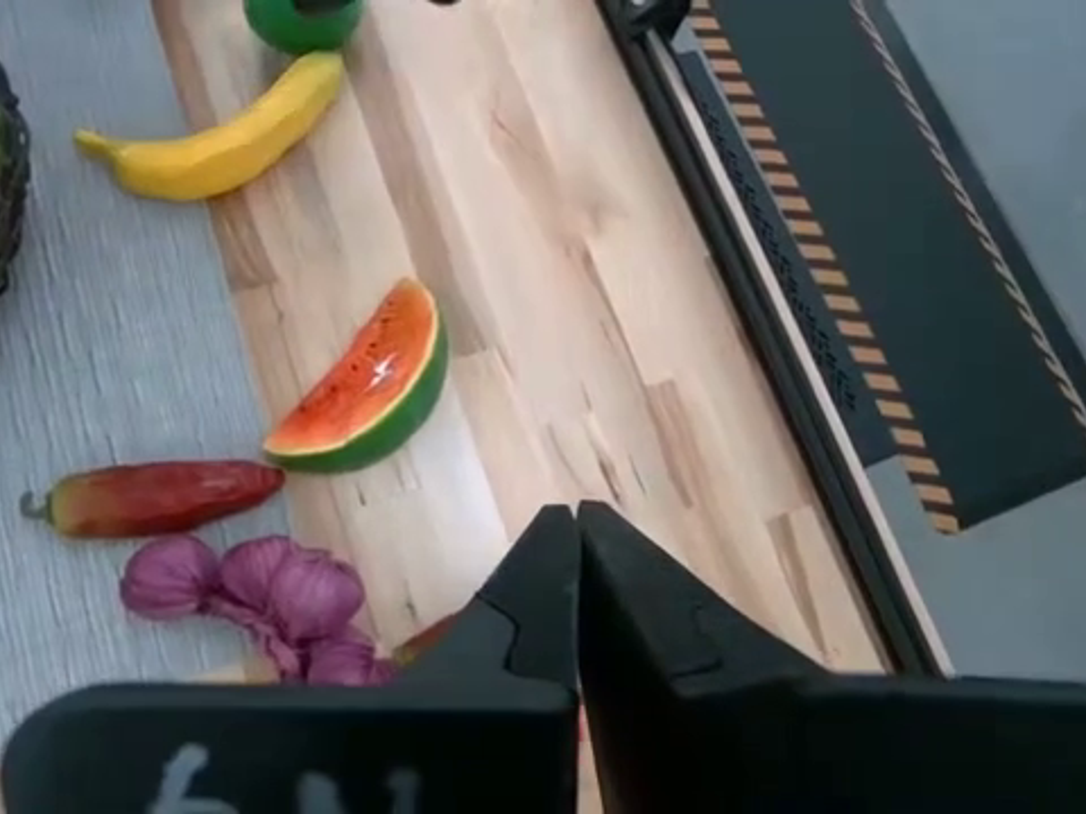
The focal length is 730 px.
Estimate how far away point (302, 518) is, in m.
0.453
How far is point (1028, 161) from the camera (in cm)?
184.7
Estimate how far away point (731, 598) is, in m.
0.493
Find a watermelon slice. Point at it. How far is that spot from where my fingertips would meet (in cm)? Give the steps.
Where the fingertips would meet: pixel (567, 535), depth ≈ 10.9 cm
Watermelon slice: pixel (367, 387), depth ≈ 45.8 cm
Ahead = object depth − fingertip depth = 45.8 − 10.9 = 34.9 cm
Right of the fingertips ≈ -9.1 cm
Down from the fingertips ≈ -3.3 cm
Straight-line distance = √(ahead² + right² + down²) = √(34.9² + (-9.1)² + (-3.3)²) = 36.2 cm
